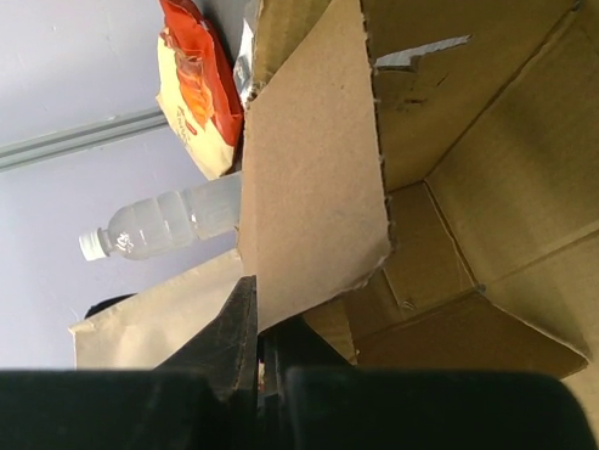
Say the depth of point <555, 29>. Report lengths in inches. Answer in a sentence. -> The range from the camera to point <555, 29> is 5.9 in.
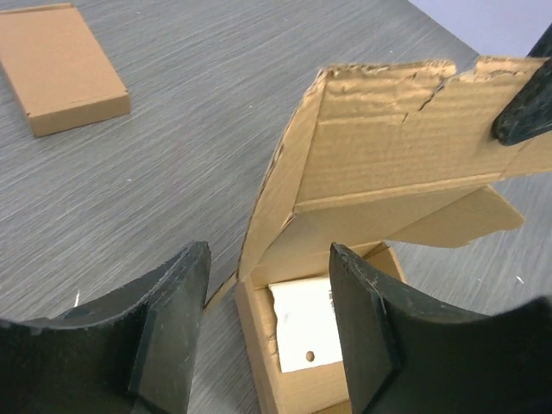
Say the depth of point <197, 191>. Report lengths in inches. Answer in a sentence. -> The range from the camera to point <197, 191> is 12.1 in.
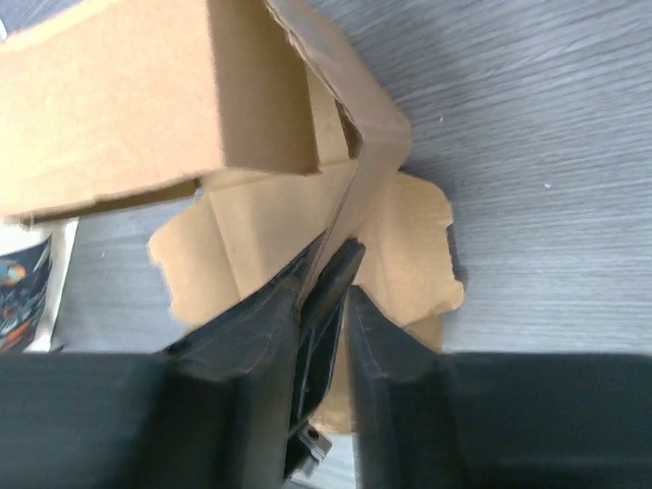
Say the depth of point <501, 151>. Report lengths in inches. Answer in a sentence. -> The range from the camera to point <501, 151> is 6.7 in.
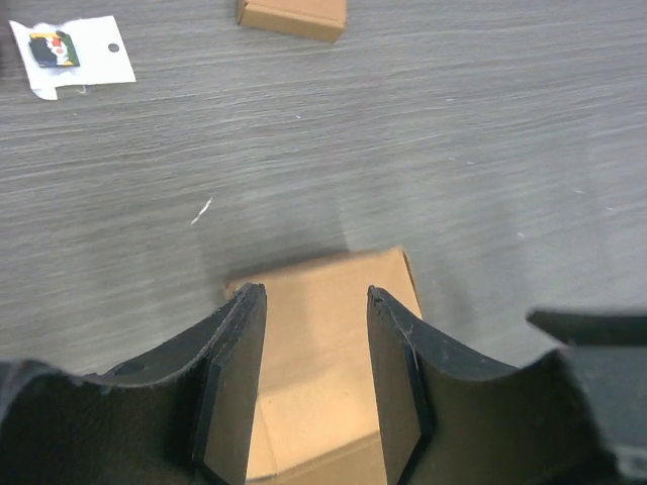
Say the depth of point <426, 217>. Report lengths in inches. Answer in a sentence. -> The range from the camera to point <426, 217> is 14.5 in.
